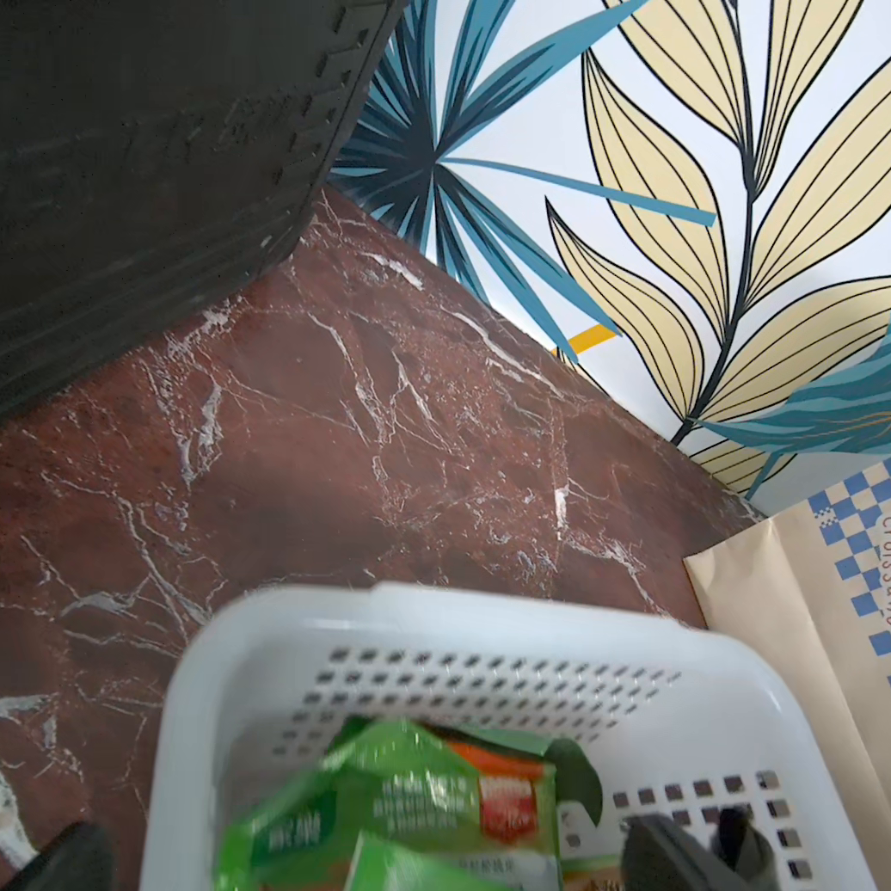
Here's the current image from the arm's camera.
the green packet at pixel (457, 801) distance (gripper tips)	10.6 cm
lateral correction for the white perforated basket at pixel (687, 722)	right
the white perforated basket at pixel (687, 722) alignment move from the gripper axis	right by 13.9 cm, down by 10.1 cm
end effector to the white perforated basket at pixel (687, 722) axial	12.4 cm
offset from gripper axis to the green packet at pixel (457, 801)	right by 3.0 cm, down by 7.7 cm
